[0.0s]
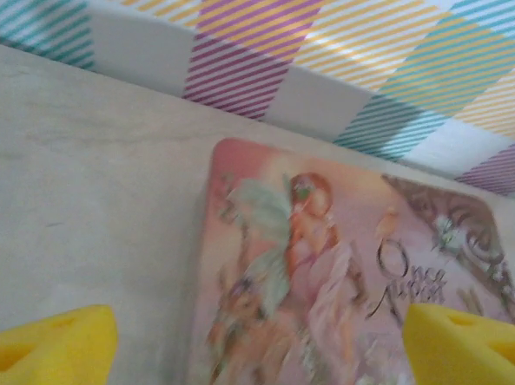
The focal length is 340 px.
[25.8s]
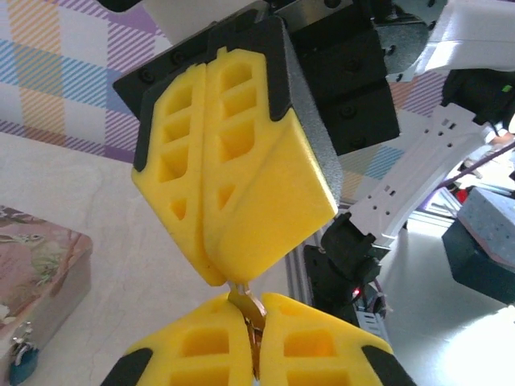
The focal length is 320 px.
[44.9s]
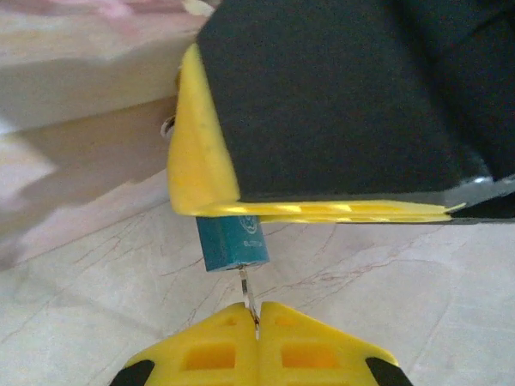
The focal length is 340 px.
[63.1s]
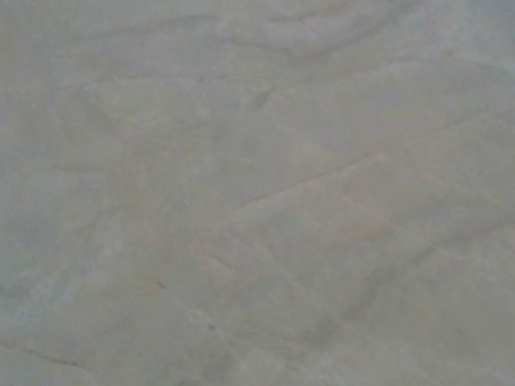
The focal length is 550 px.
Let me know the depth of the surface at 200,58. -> Approximately 0.264 m
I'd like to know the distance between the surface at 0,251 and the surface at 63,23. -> Approximately 0.137 m
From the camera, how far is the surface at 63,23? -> Approximately 0.309 m
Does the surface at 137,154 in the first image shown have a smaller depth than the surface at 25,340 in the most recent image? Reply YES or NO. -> NO
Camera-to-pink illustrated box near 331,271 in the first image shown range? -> Approximately 0.217 m
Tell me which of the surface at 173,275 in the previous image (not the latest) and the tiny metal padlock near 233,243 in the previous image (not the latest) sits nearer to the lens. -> The tiny metal padlock near 233,243 in the previous image (not the latest)
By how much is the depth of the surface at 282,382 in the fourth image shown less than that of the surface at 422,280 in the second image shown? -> 0.454 m
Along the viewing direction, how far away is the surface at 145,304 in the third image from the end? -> Approximately 0.423 m
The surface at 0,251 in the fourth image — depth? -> Approximately 0.239 m
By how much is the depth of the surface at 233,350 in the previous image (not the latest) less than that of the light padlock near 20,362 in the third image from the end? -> 0.225 m
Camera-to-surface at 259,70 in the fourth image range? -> Approximately 0.248 m
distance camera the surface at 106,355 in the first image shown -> Approximately 0.088 m
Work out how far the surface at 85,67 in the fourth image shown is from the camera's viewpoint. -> Approximately 0.284 m
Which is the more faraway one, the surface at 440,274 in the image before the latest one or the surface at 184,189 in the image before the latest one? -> The surface at 440,274 in the image before the latest one
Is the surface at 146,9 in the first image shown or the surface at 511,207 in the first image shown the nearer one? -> The surface at 146,9 in the first image shown
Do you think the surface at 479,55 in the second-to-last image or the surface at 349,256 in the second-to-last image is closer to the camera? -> The surface at 479,55 in the second-to-last image
